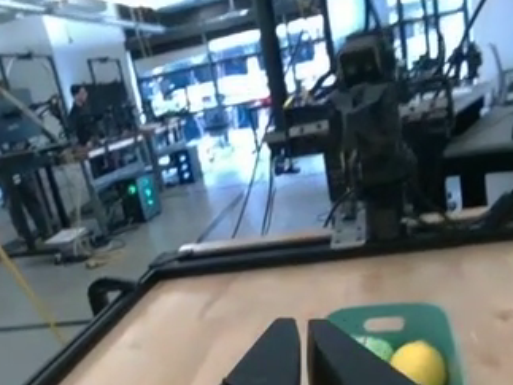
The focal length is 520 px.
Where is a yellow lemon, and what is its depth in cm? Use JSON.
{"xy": [418, 361], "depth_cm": 39.6}
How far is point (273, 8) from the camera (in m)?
1.209
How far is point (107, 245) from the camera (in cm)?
470.0
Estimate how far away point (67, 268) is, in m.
4.416
